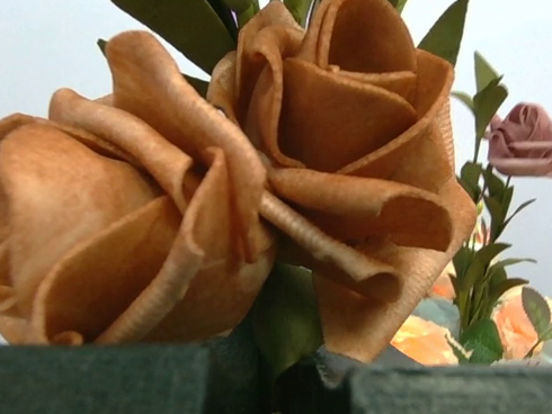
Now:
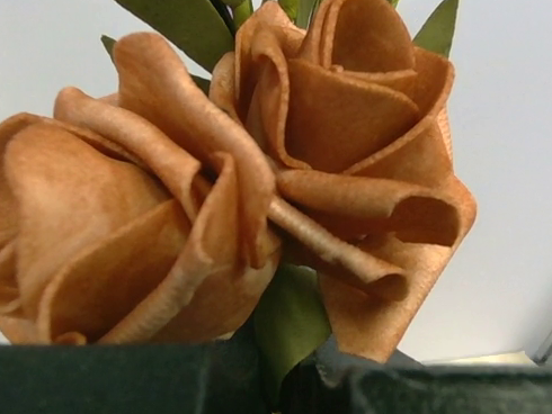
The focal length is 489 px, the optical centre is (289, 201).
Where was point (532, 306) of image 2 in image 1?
out of view
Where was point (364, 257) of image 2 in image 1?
moved
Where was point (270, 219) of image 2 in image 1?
moved
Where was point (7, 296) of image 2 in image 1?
on the gripper
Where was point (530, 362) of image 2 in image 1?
on the gripper
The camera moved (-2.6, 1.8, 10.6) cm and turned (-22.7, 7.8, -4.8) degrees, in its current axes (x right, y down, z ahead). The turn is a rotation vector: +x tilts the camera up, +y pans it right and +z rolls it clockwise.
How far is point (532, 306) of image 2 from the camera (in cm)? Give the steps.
In image 1: out of view, so can't triangulate
Depth ≈ 73.4 cm
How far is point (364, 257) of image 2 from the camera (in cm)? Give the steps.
In image 1: it moved, so can't triangulate
Depth ≈ 6.9 cm
